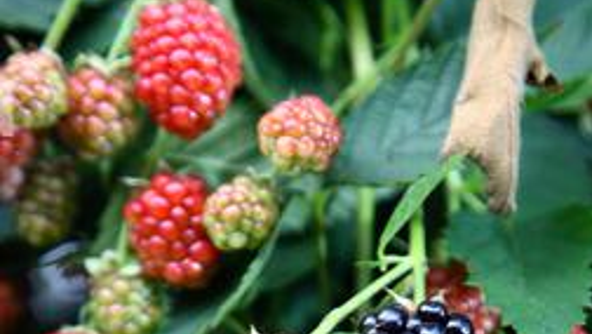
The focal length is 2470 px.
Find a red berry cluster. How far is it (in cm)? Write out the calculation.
Position in the image: (184, 64)
Edges: (177, 1), (193, 137)
Apparent span = sqrt((193 - 177)^2 + (137 - 1)^2) = 137 px
True span: about 2.2 cm
Depth = focal length * true span / apparent span = 2470 * 2.2 / 137 = 39.7 cm
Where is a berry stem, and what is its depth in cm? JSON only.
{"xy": [421, 15], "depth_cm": 41.9}
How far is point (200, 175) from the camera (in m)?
0.407
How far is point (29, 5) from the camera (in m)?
0.428
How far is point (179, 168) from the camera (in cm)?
40.9
